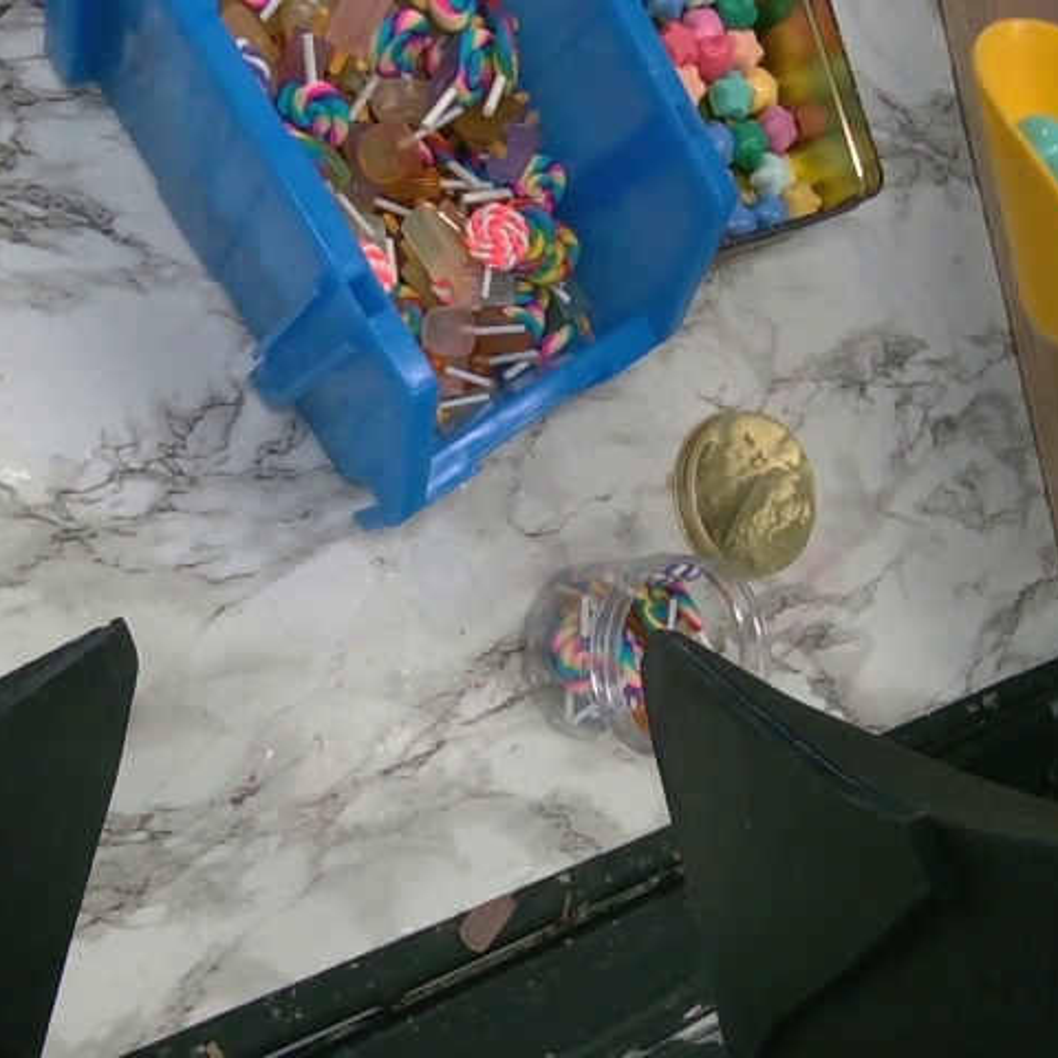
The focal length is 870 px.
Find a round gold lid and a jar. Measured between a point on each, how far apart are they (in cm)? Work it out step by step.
Round gold lid: at (743, 483), depth ≈ 42.5 cm
Jar: at (598, 611), depth ≈ 34.0 cm
Offset across the image ≈ 10.5 cm
Depth offset = 42.5 − 34.0 = 8.5 cm
Straight-line distance = √(offset across the image² + depth offset²) = √(10.5² + 8.5²) = 13.5 cm
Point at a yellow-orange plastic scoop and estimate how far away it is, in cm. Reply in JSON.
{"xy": [1039, 71], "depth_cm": 25.9}
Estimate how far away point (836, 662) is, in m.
0.458
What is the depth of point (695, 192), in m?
0.298
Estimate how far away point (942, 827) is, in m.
0.066
